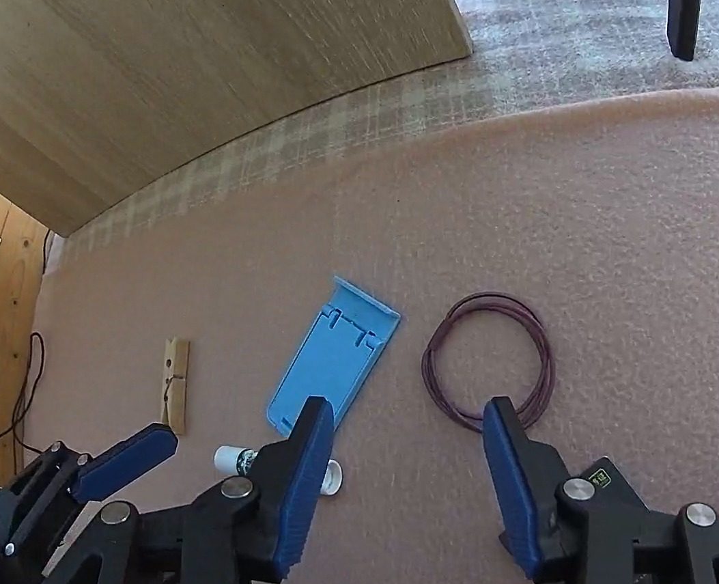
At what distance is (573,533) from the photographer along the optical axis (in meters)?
0.06

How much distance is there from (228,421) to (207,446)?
26mm

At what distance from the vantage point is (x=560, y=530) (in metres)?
0.06

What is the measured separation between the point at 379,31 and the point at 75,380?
1.341ft

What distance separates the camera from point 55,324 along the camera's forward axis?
42.5cm

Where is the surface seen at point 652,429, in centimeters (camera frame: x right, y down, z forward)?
(10.0, 4.8, 11.4)

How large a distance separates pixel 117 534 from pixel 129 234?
1.152 feet

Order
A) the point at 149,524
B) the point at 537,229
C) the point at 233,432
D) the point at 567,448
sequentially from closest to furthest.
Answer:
1. the point at 149,524
2. the point at 567,448
3. the point at 537,229
4. the point at 233,432

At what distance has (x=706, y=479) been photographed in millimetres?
97

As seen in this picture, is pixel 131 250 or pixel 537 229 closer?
pixel 537 229

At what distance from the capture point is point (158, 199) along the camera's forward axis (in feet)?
1.10

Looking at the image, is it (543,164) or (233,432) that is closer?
(543,164)

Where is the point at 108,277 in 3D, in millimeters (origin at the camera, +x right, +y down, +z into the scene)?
(-243, -15, 354)

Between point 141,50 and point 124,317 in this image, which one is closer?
point 141,50

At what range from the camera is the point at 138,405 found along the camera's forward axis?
27.4cm

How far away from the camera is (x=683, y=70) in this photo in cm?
13.4

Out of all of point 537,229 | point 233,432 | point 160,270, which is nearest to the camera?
point 537,229

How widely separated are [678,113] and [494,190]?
0.09 meters

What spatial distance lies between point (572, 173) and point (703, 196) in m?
0.06

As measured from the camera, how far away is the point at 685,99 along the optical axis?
129mm

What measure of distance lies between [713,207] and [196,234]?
0.30m

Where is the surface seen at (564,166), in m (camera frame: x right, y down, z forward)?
(0.084, -0.053, 0.156)

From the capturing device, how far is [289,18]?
0.635ft
